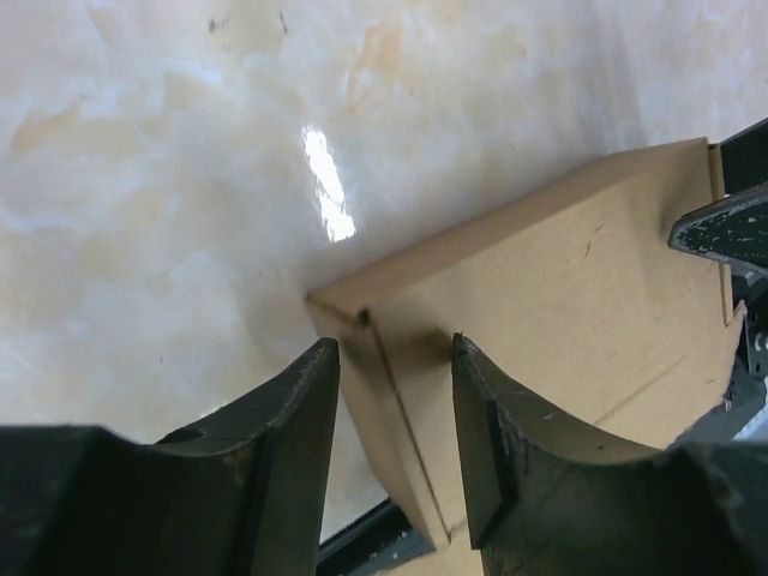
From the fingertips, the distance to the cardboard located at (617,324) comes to 9.6 cm.
